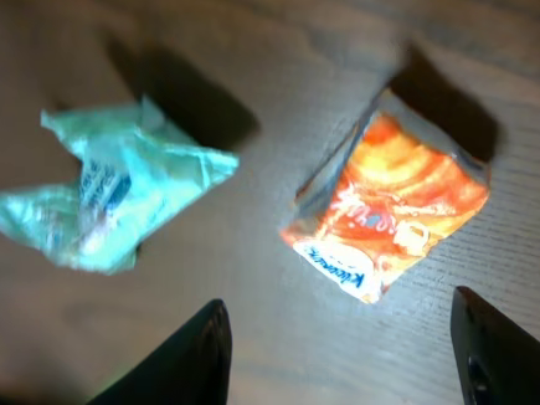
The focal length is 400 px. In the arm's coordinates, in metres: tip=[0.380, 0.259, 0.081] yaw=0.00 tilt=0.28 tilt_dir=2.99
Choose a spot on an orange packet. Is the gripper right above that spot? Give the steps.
Orange packet: pixel (397, 189)
Spot straight below the gripper: (373, 216)
Error right in the image ≈ 0.008 m
Error up in the image ≈ 0.012 m
Image right, in the arm's axes = (cos(yaw), sin(yaw)) = (cos(0.00), sin(0.00)) = (1.000, 0.000)
Image up, in the arm's axes = (-sin(yaw), cos(yaw)) = (0.000, 1.000)
Move = error right * image right + error up * image up = 0.008 * (1.000, 0.000) + 0.012 * (0.000, 1.000) = (0.008, 0.012) m
Target = tip + move = (0.380, 0.259) + (0.008, 0.012) = (0.388, 0.271) m
Distance to move = sqrt(0.008^2 + 0.012^2) = 0.014 m
Lined up (within 0.02 m)? 0.014 < 0.02, so yes
